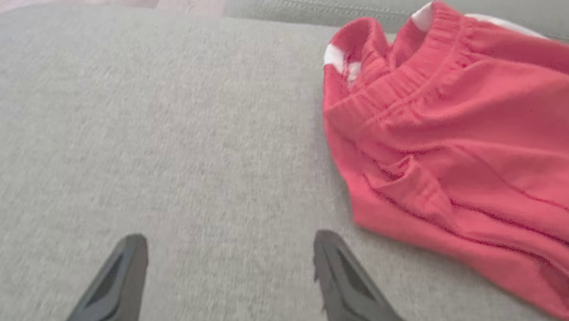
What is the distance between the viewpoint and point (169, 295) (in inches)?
6.03

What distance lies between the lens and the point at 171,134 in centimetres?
22.5

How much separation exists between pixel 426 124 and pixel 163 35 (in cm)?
22.5

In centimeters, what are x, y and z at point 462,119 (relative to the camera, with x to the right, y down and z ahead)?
(7.6, -1.7, 19.5)

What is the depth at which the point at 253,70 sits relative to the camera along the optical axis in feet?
0.967

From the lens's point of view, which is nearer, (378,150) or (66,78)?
(378,150)

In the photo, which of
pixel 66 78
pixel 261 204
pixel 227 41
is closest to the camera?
pixel 261 204

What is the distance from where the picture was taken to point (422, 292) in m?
0.172

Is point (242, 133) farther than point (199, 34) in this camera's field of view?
No

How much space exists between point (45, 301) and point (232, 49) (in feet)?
0.744

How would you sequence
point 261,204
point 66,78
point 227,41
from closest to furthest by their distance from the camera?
1. point 261,204
2. point 66,78
3. point 227,41

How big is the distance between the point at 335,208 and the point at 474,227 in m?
0.057

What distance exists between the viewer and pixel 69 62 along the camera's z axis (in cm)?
27.9

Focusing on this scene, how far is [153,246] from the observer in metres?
0.168

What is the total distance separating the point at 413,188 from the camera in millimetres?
184

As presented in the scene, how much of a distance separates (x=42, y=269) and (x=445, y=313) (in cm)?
15.9

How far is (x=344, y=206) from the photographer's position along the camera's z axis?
201 mm

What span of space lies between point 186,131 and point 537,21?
1.761 ft

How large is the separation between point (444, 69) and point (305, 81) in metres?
0.101

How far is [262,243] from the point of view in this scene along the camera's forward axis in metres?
0.178

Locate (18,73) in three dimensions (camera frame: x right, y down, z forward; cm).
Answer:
(-17.3, -5.7, 26.1)

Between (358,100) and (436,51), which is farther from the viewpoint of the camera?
(436,51)

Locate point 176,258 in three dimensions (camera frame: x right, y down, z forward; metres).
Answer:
(-0.044, 0.040, 0.166)
